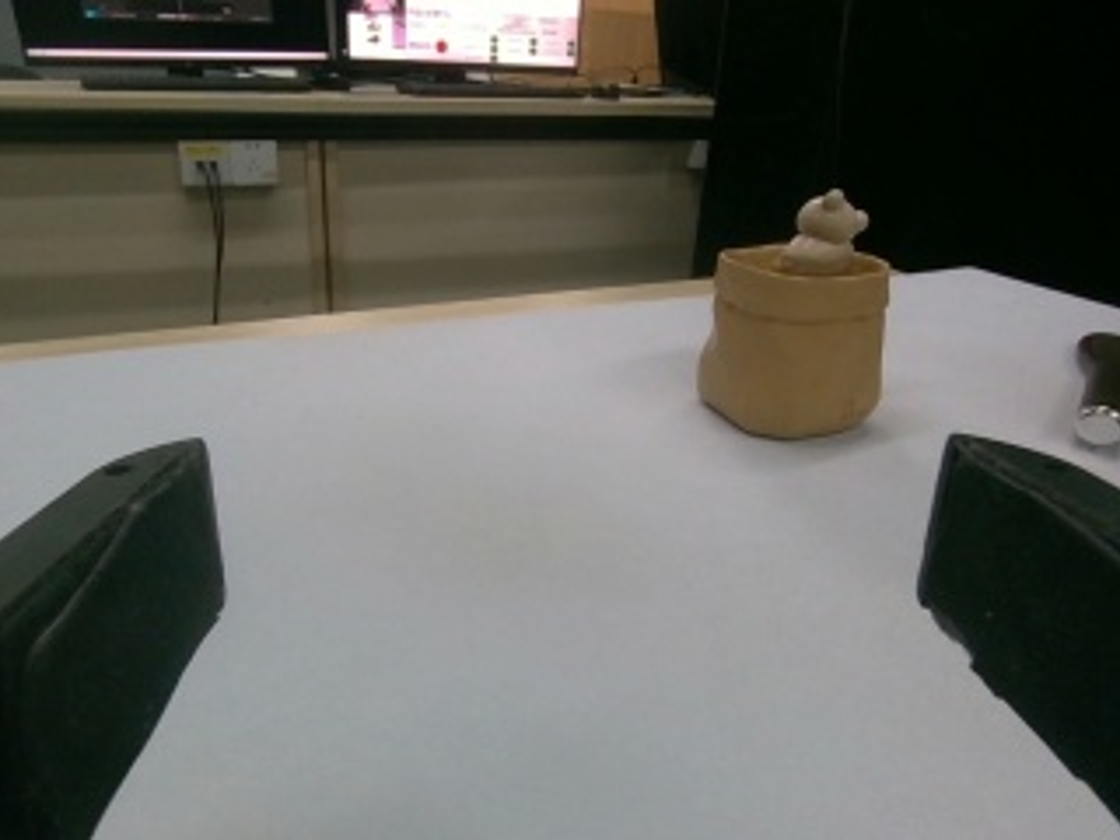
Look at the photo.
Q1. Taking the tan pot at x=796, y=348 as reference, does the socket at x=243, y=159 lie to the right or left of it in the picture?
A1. Left

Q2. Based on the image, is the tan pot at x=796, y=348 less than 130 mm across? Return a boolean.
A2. True

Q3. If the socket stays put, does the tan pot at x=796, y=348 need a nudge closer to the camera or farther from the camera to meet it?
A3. Farther

